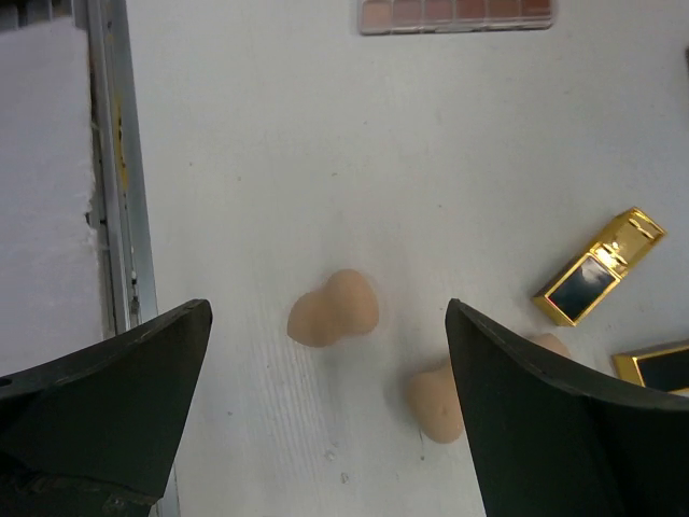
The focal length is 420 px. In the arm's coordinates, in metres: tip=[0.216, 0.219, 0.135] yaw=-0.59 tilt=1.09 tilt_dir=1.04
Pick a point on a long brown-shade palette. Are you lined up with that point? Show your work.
Long brown-shade palette: at (381, 16)
Going straight down, the gripper lands at: (351, 326)
Error right in the image ≈ 0.018 m
Error up in the image ≈ 0.213 m
Image right, in the arm's axes = (cos(yaw), sin(yaw)) = (cos(-0.59), sin(-0.59)) = (0.831, -0.556)
Image up, in the arm's axes = (-sin(yaw), cos(yaw)) = (0.556, 0.831)
Move = error right × image right + error up × image up = 0.018 × (0.831, -0.556) + 0.213 × (0.556, 0.831) = (0.133, 0.167) m
New position = tip + move = (0.216, 0.219) + (0.133, 0.167) = (0.349, 0.386) m
Length of the move = √(0.133² + 0.167²) = 0.213 m
Lined up (within 0.02 m)? 0.213 ≥ 0.02, so no
